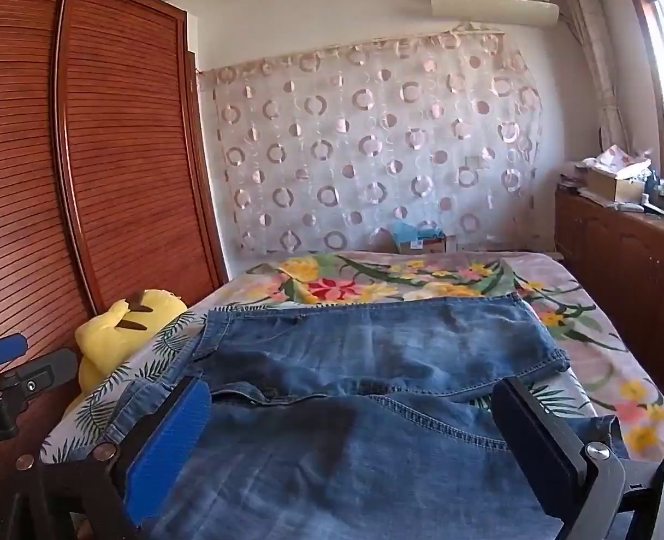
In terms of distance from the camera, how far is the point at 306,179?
1.474 m

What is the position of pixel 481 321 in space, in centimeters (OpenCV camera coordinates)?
(13.4, 4.5, 28.8)

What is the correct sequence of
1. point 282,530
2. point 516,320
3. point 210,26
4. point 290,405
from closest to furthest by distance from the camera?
point 282,530 < point 290,405 < point 516,320 < point 210,26

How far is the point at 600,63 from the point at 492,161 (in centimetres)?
71.6

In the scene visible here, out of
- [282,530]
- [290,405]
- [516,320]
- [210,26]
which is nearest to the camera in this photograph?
[282,530]

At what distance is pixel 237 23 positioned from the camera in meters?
1.322

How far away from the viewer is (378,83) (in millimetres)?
1281

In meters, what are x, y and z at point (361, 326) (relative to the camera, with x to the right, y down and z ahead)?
(0.027, 0.051, 0.308)

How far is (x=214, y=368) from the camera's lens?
0.267m

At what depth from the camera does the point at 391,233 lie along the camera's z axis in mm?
1395

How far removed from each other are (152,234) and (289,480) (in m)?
1.150

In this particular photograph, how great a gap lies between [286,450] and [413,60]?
1.476m

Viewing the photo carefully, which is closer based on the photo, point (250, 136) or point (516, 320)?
point (516, 320)

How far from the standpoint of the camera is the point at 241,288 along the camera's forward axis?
85.4 cm

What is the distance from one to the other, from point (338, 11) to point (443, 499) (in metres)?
1.664

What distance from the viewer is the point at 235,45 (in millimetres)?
1361

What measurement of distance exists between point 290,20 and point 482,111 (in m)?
0.955

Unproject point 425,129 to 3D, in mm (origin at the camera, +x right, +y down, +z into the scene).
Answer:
(380, -583, 1304)

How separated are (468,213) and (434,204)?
5.94 inches

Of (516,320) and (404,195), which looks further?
(404,195)

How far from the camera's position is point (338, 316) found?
0.334 m

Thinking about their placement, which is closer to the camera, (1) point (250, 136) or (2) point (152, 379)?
(2) point (152, 379)

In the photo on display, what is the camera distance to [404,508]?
0.128m
